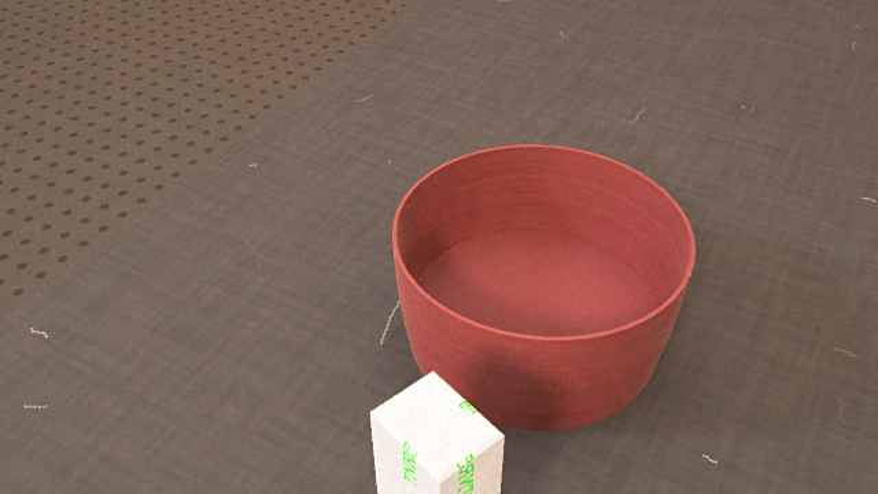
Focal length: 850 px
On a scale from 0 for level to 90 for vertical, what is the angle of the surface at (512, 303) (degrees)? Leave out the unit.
0
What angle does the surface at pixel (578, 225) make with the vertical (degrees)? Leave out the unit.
7
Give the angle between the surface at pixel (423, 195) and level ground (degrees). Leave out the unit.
88
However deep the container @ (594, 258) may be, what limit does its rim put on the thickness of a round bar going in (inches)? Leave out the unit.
3
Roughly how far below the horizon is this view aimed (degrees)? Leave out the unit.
41
